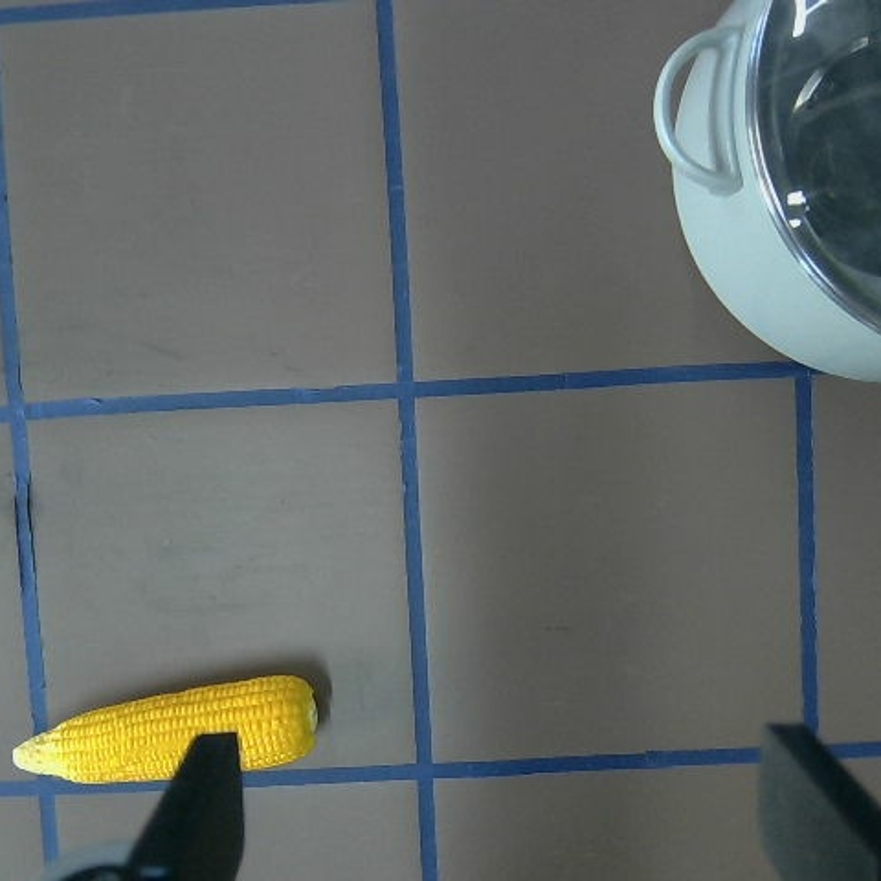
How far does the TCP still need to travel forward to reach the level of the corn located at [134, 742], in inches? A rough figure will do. About 12 inches.
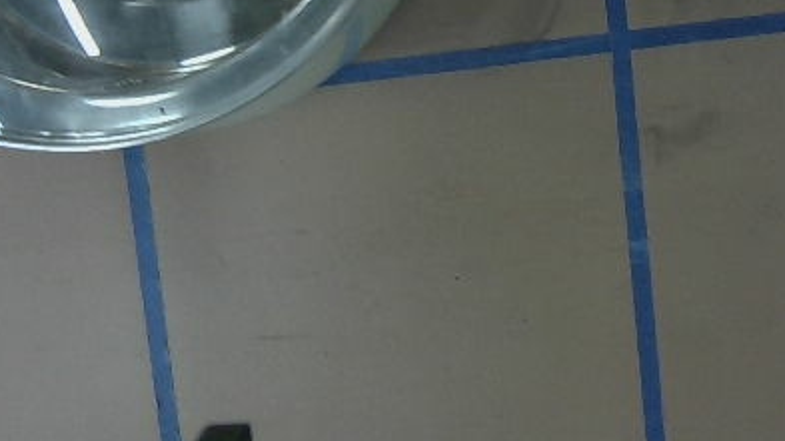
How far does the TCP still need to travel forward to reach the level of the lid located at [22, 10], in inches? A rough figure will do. About 9 inches.
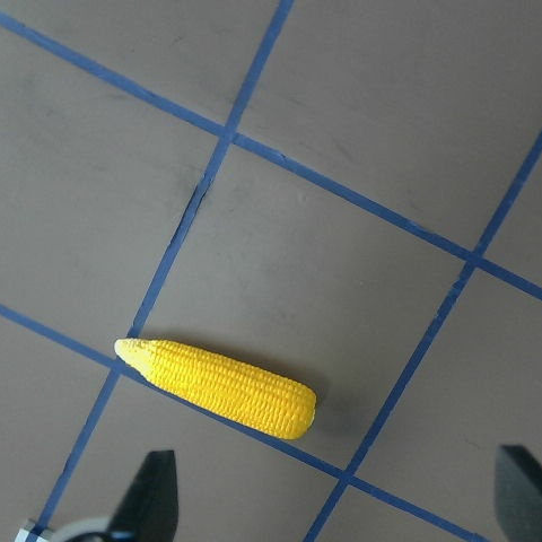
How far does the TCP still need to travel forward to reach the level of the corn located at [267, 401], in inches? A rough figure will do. About 11 inches.
